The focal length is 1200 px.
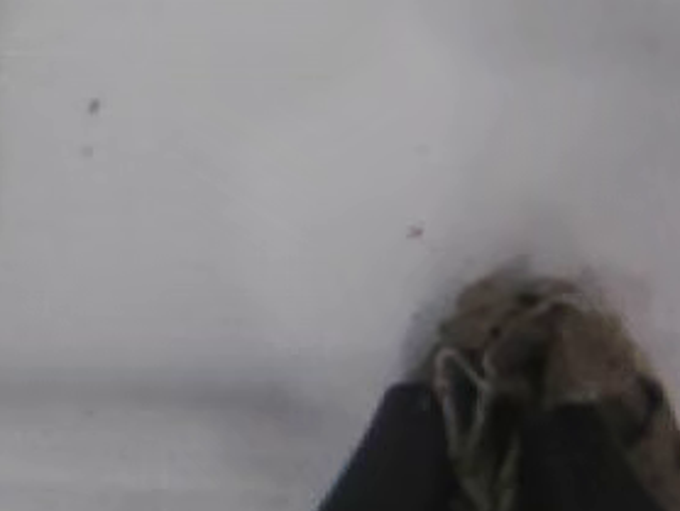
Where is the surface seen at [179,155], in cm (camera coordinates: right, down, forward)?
(-1.5, -0.9, 11.4)

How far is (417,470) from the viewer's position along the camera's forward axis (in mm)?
99

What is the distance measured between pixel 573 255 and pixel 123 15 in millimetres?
47

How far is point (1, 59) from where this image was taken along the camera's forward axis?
11.2 cm

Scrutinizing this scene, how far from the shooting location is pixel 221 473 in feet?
0.425

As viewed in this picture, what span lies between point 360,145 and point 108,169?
0.93 inches

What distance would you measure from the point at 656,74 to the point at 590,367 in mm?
28

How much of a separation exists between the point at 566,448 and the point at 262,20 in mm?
46

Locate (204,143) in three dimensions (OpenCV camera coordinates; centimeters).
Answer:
(-1.2, -1.0, 11.3)

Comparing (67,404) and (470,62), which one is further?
(67,404)

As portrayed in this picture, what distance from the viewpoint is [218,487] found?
130 millimetres

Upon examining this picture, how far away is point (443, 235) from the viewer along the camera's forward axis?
0.377ft

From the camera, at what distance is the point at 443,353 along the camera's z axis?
0.376 ft

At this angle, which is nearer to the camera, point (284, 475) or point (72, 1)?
point (72, 1)

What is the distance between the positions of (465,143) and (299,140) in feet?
0.051

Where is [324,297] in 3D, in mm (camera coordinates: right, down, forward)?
(-1, 4, 119)

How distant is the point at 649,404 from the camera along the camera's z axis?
0.115 metres

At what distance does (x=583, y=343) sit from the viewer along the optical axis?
0.370 feet

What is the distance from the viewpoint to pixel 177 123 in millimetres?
113

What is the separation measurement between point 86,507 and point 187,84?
0.048 m
